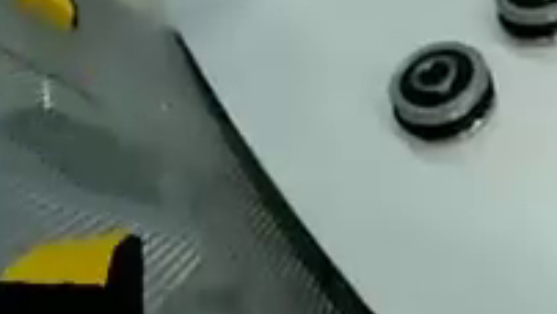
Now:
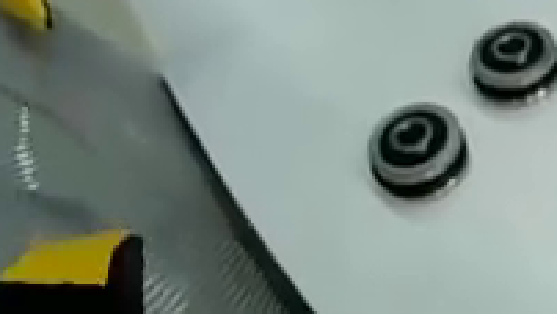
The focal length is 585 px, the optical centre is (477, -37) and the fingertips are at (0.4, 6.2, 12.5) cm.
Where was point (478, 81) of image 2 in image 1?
[503, 17]
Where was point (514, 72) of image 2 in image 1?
[540, 8]
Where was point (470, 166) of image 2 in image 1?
[496, 106]
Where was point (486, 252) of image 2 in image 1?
[515, 197]
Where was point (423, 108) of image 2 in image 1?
[446, 47]
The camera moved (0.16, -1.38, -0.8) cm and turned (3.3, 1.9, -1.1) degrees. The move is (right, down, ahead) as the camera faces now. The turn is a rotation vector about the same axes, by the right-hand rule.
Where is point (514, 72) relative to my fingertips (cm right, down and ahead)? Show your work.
Match in image 1: (540, 8)
Lens distortion: small
With the camera's turn undone = (540, 8) rotated by (-3.3, -1.9, 1.1) degrees = (520, 43)
Disparity in y = 43 - 72 = -29 px
Pixels from centre = 43 - (-37) = 80 px
Depth = (focal length * move down - pixels from centre * move ahead) / disparity = (585 * (-1.38) - 80 * (-0.8)) / (-29) = (-807.3 - (-64)) / (-29) = -743.3 / (-29) = 25.6 cm
Right of the camera = (x - centre x) * depth / focal length = (514 - 477) * 25.6 / 585 = 1.6 cm
Down from the camera = (y - centre y) * depth / focal length = (72 - (-37)) * 25.6 / 585 = 4.8 cm
Offset = (right, down, depth) - fingertips = (1.6, 4.8, 25.6) - (0.4, 6.2, 12.5) = (1.2, -1.4, 13.1) cm
Is that point where the fingertips would close? no
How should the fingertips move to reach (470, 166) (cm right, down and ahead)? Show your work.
Match in image 1: (496, 106)
Lens distortion: too large to triangulate
Depth by eye: about 24.2 cm
Right of the camera: about -0.3 cm
Down from the camera: about 8.8 cm
Offset = (right, down, depth) - fingertips = (-0.3, 8.8, 24.2) - (0.4, 6.2, 12.5) = (-0.7, 2.6, 11.7) cm
Is that point where the fingertips would close? no
